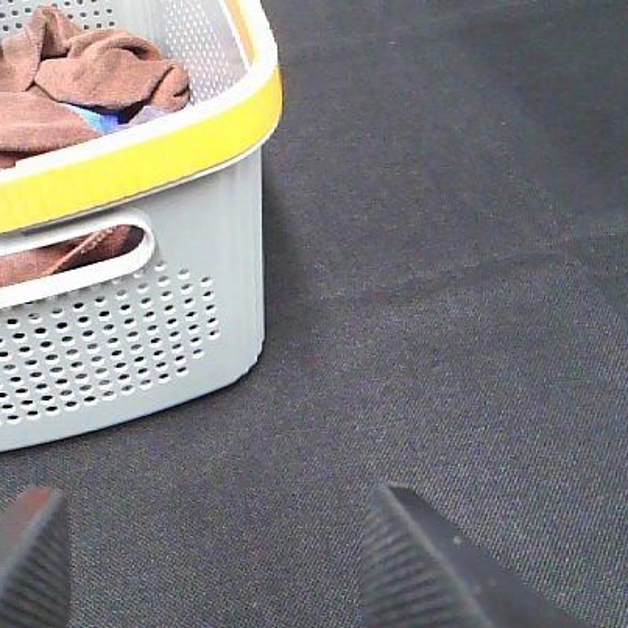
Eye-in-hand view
- Sideways move to line up with the white bin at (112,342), please. Use cm. Return JSON. Use signs: + is right.
- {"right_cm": -4.5}
- remaining gripper advance to the white bin in cm? Return JSON.
- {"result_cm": 25.0}
